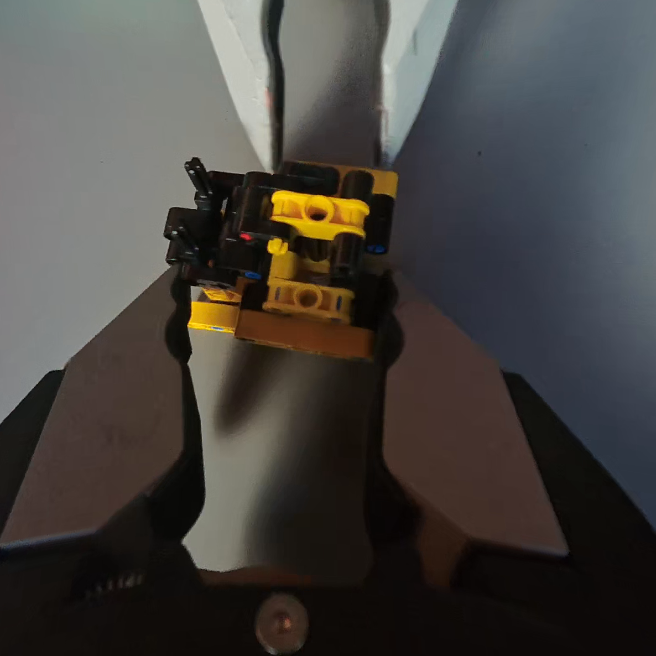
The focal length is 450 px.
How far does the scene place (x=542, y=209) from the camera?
164 mm

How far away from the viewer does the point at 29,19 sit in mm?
182

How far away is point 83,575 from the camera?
57mm

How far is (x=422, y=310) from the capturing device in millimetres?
112

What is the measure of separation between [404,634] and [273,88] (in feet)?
0.374

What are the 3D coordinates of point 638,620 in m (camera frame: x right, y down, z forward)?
(0.037, 0.035, 0.059)

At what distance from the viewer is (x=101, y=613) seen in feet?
0.162

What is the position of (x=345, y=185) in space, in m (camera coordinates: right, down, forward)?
(0.004, -0.036, 0.110)

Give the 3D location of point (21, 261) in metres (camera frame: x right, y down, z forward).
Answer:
(-0.116, -0.026, 0.157)

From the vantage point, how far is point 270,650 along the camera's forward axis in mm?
50

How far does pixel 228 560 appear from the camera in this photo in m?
0.137

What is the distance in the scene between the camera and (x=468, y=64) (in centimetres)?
17.7

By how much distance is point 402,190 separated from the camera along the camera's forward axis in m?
0.165
